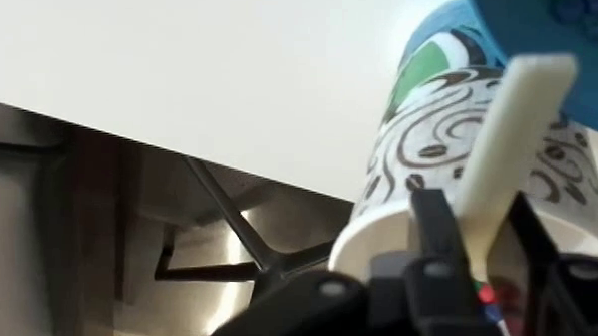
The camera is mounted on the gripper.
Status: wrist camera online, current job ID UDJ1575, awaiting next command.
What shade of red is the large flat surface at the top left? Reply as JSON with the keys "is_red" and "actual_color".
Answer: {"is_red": false, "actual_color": "white"}
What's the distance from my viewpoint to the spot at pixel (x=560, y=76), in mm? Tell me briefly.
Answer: Close to 127 millimetres.
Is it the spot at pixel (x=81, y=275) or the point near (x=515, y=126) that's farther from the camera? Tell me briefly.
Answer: The spot at pixel (x=81, y=275).
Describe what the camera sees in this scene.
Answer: Black gripper fingers are close to a pale stick and a cup decorated with brown swirls and coffee beans. Blue items sit near the cup, beside a plain white surface. Past the edge of that surface, dark legs like a chair base stand on a shiny brownish floor.
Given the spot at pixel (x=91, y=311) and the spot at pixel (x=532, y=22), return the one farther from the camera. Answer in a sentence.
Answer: The spot at pixel (x=91, y=311) is deeper.
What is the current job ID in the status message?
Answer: The current job ID is UDJ1575.
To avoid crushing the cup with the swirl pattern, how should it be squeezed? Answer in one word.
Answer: Gently
